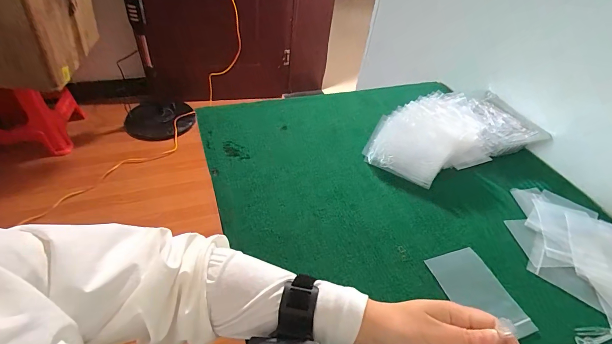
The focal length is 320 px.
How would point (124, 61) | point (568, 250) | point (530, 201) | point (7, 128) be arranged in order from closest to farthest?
point (568, 250) < point (530, 201) < point (7, 128) < point (124, 61)

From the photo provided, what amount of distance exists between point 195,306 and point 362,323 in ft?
0.54

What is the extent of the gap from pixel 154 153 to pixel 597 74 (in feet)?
5.24

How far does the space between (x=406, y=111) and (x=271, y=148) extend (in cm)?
25.7

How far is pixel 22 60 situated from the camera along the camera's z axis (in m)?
1.08

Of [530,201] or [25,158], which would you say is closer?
[530,201]

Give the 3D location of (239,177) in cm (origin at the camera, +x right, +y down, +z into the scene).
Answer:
(-10.7, 0.9, 51.0)

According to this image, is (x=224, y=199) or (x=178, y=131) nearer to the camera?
(x=224, y=199)

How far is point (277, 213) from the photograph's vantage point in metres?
0.47

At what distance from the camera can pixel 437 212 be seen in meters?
0.50

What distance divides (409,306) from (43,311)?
290 mm

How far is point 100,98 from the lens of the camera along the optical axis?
6.172 feet

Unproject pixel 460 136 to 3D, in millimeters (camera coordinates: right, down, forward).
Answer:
(268, -62, 545)

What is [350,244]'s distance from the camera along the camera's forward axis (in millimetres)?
443

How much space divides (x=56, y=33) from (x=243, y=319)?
1306mm

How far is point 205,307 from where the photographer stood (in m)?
0.32

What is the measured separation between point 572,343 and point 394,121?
384 mm

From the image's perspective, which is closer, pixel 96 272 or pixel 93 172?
pixel 96 272

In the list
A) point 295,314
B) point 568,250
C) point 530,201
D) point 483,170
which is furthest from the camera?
point 483,170

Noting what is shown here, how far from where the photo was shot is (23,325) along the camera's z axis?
192mm

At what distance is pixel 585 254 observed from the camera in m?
0.45

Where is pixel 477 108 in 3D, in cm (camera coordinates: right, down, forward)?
(36.1, -13.3, 66.3)

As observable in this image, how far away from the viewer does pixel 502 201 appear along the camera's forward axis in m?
0.52
